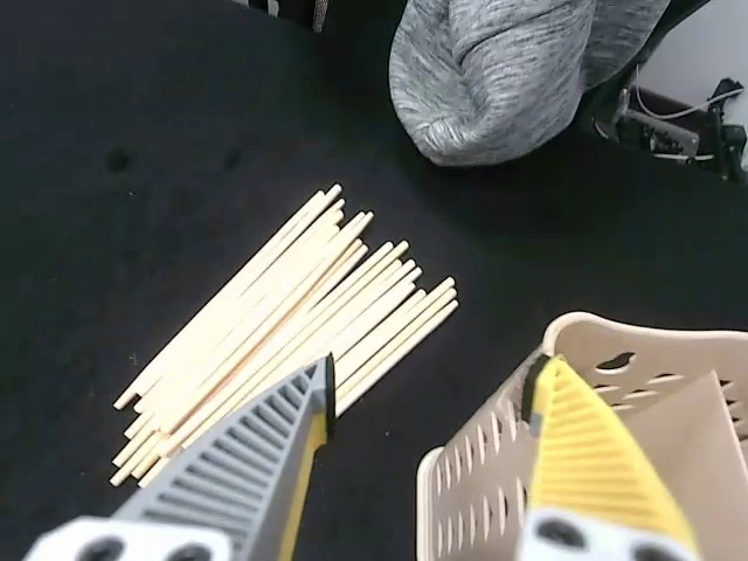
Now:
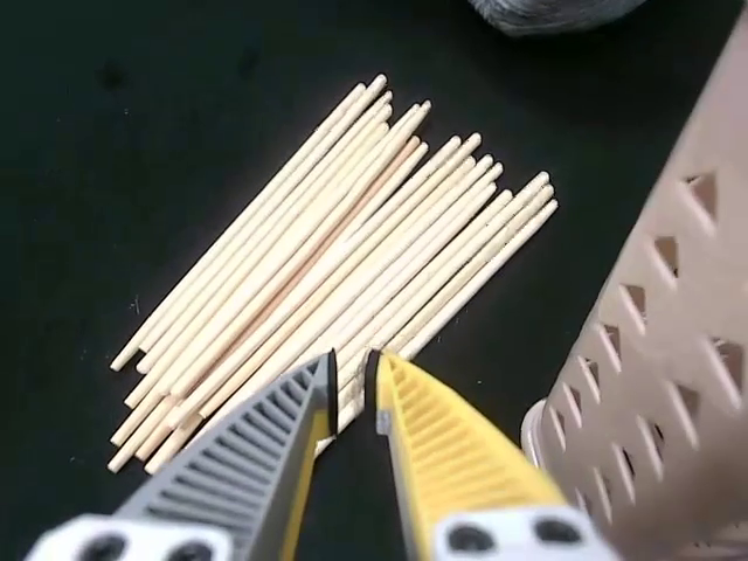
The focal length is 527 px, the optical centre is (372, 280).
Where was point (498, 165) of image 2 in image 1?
[418, 269]
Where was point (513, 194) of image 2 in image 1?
[426, 293]
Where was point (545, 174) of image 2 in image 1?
[451, 279]
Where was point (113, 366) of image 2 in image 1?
[116, 405]
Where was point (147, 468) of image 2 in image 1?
[140, 484]
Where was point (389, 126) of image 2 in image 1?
[340, 228]
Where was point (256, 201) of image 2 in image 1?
[233, 280]
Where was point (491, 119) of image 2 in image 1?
[417, 229]
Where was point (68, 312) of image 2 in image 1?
[80, 359]
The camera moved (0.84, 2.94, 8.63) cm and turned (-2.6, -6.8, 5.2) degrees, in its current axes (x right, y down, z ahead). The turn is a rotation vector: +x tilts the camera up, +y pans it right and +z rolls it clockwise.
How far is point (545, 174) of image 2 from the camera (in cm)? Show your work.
Same point in image 1: (451, 279)
Lens distortion: small
Without the rotation = (451, 279) rotated by (2.6, 6.8, -5.2) degrees = (515, 244)
Disparity in y = 244 − 174 = 70 px
Pixels from centre = 244 − 280 = -36 px
Depth = (focal length × move down − pixels from centre × move ahead) ÷ disparity = (527 × 2.94 − (-36) × 8.63) ÷ 70 = (1549.38 − (-310.68)) ÷ 70 = 1860.06 ÷ 70 = 26.6 cm
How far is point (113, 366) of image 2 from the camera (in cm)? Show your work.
Same point in image 1: (116, 405)
Lens distortion: small
Without the rotation = (116, 405) rotated by (2.6, 6.8, -5.2) degrees = (202, 393)
Disparity in x = 202 − 113 = 89 px
Pixels from centre = 202 − 372 = -170 px
Depth = (focal length × move right − pixels from centre × move ahead) ÷ disparity = (527 × 0.84 − (-170) × 8.63) ÷ 89 = (442.68 − (-1467.1)) ÷ 89 = 1909.78 ÷ 89 = 21.5 cm
